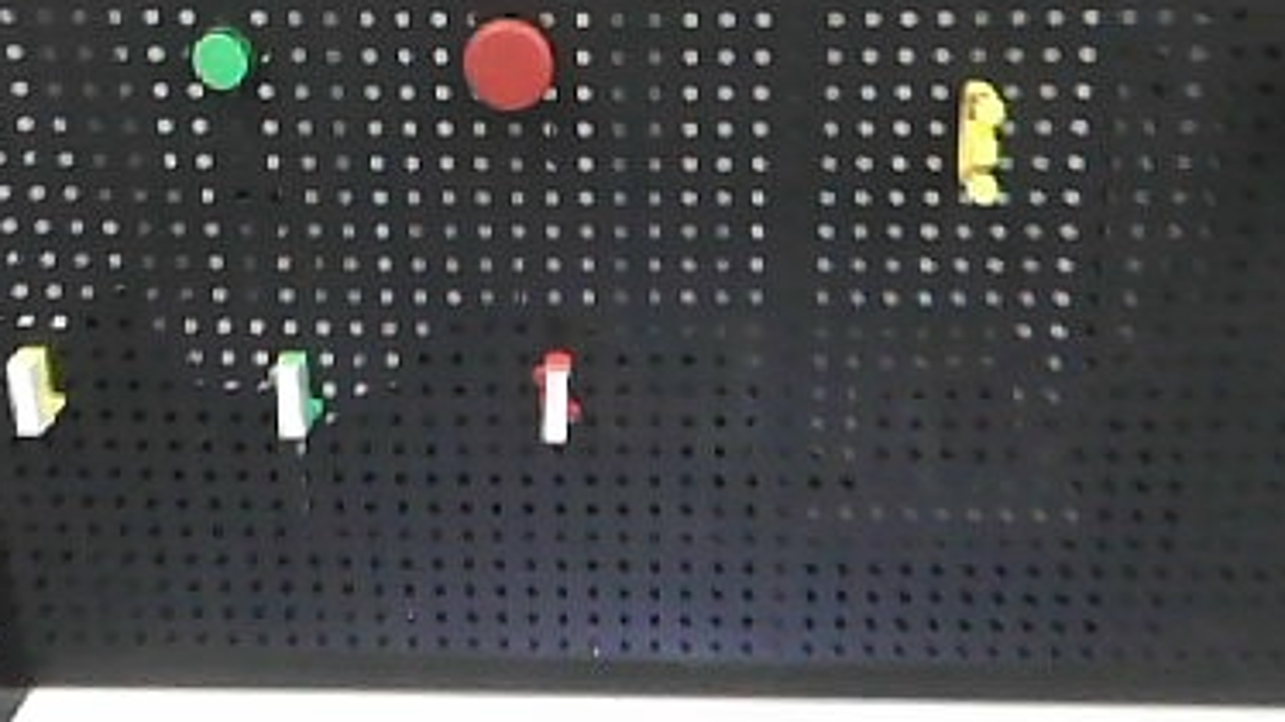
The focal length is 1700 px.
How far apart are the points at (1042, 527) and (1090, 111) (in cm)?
20.5
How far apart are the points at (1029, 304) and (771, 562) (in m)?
0.181
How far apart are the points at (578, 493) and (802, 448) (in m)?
0.115
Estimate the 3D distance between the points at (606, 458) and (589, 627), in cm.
9.6
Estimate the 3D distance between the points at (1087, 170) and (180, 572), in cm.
49.8
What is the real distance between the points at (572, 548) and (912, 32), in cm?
30.2
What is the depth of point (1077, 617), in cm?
89.2
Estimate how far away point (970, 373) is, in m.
0.826
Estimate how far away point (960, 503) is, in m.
0.855
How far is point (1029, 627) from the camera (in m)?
0.884
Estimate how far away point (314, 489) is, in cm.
86.4
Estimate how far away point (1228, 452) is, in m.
0.847
